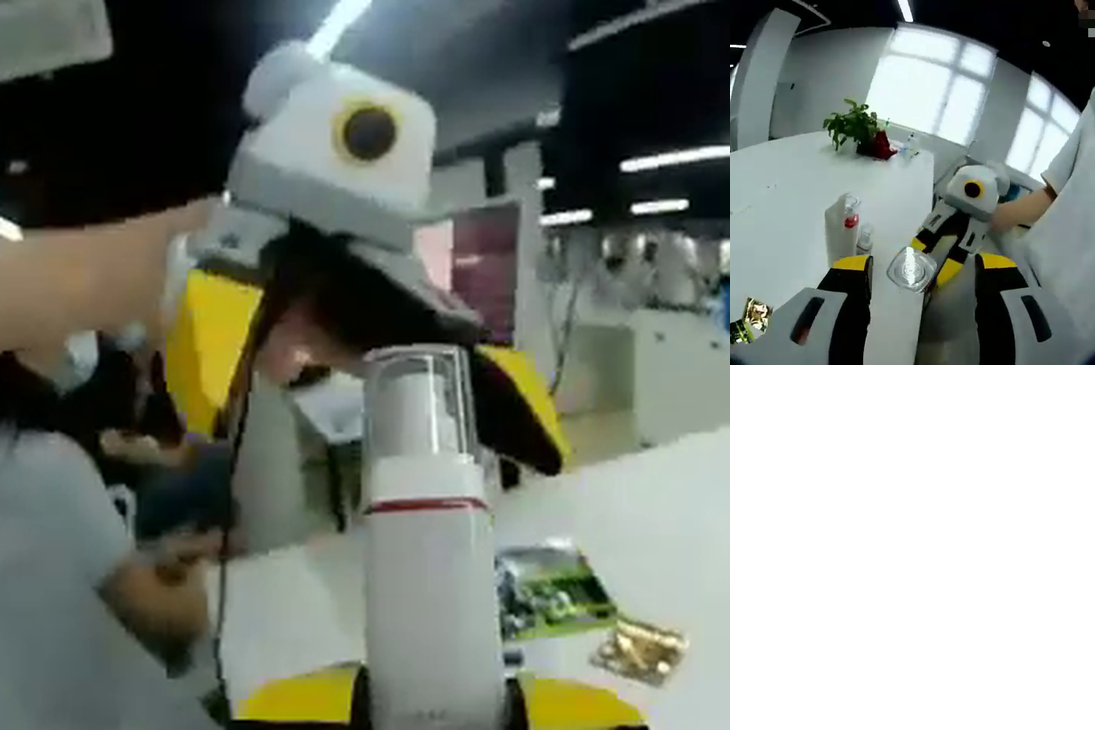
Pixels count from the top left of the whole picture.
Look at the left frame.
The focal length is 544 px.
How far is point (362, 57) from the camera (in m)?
0.796
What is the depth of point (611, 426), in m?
3.500
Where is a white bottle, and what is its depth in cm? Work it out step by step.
Pixel: (434, 639)
Opposite edges: (366, 614), (499, 605)
Apparent size = sqrt((499 - 366)^2 + (614 - 605)^2) = 133 px
Real size: about 2.6 cm
Depth = focal length * real size / apparent size = 544 * 2.6 / 133 = 10.6 cm
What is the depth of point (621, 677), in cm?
35.6
